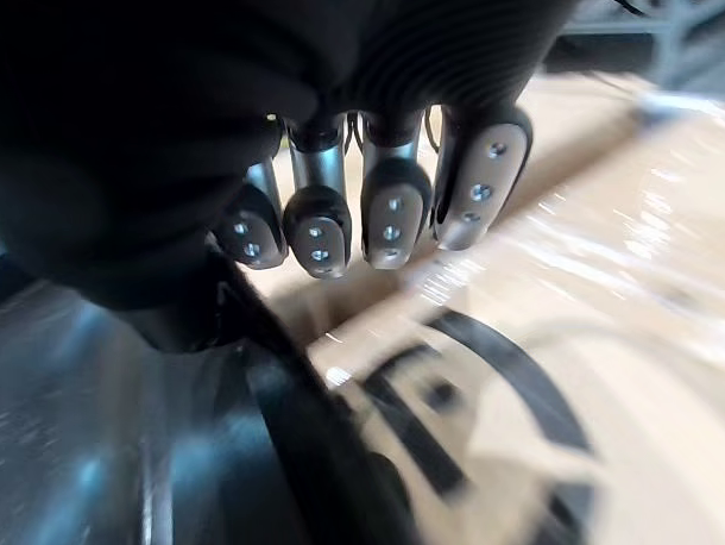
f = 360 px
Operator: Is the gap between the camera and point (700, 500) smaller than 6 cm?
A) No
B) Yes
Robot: A) No
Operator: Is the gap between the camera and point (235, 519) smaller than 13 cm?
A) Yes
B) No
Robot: A) Yes
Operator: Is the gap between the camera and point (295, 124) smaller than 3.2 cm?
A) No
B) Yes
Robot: A) No
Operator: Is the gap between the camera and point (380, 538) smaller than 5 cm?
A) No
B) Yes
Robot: A) No
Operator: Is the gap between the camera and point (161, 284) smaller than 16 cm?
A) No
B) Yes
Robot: B) Yes
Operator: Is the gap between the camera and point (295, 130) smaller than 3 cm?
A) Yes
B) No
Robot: B) No
